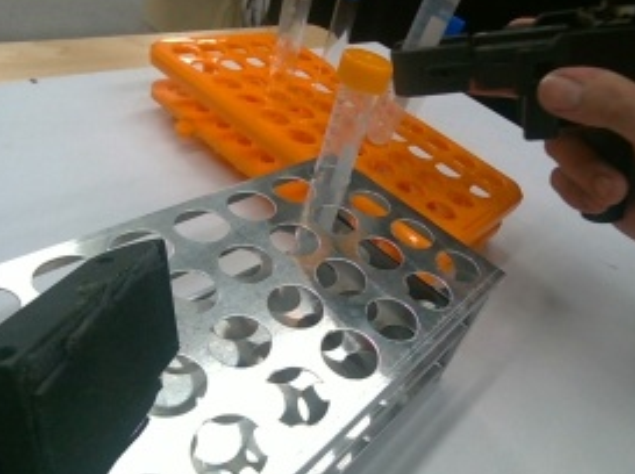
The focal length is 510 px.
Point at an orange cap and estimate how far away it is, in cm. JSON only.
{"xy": [366, 68], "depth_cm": 19.1}
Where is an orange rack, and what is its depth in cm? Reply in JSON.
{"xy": [257, 115], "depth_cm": 29.8}
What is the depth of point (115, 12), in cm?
206.4
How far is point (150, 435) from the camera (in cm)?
11.9
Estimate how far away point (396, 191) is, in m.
0.28
